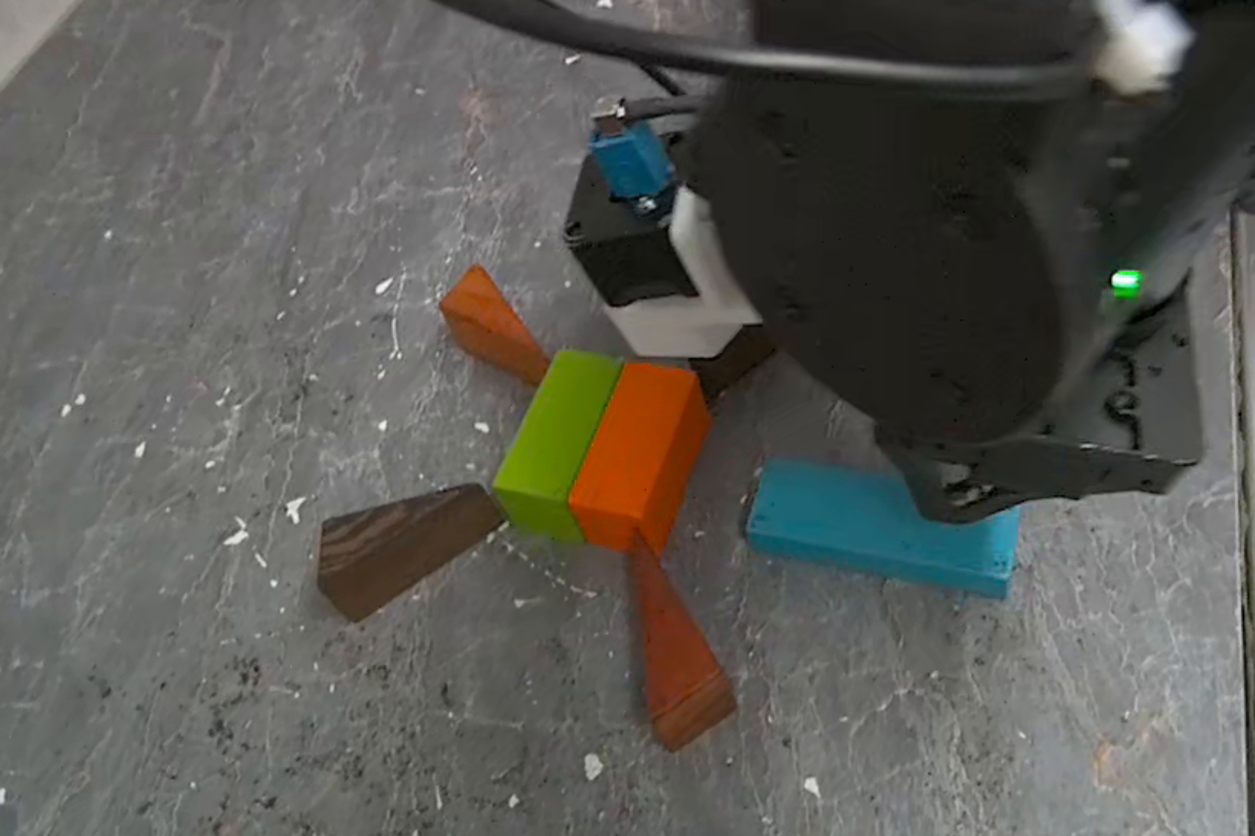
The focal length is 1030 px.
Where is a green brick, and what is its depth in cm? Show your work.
Location: (577, 388)
Opposite edges: (534, 530), (573, 351)
Span in pixels = √((573 - 534)² + (530 - 351)²) = 183 px
Physical span ≈ 6.5 cm
Distance from the camera = focal length · physical span / span in pixels = 1030 · 6.5 / 183 = 36.6 cm
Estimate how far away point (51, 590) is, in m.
0.410
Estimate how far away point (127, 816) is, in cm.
35.1
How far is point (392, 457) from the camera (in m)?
0.418
